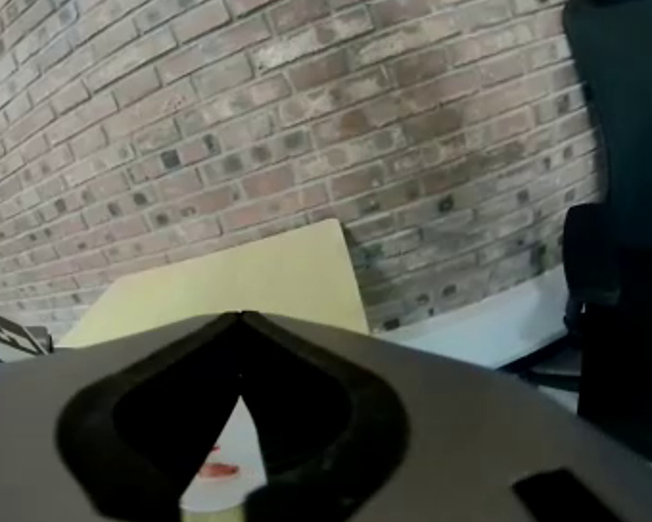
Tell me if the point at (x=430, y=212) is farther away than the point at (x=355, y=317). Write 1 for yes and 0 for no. 1
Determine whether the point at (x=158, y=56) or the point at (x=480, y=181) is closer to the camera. The point at (x=158, y=56)
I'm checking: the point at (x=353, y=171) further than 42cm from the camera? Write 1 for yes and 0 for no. 1
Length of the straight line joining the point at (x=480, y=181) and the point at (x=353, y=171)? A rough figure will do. About 29cm
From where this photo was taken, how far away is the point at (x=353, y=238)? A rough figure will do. About 67cm
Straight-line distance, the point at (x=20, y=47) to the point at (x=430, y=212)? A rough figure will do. About 108cm
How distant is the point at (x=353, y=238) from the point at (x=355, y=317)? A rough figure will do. About 31cm
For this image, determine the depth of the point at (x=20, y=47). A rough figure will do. About 30cm
